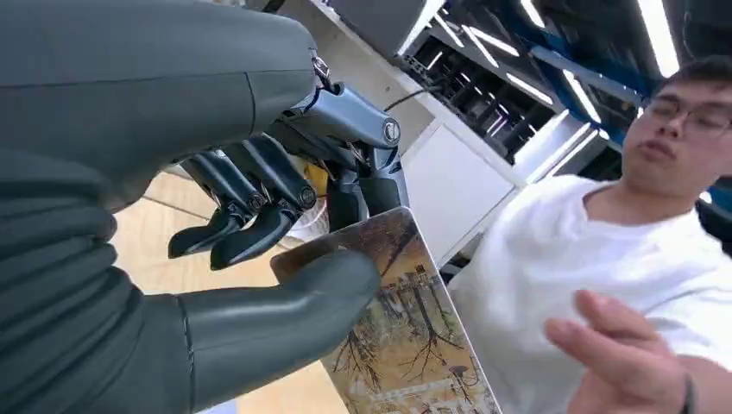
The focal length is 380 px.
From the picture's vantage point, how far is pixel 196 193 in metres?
0.43

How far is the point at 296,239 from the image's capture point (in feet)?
1.65

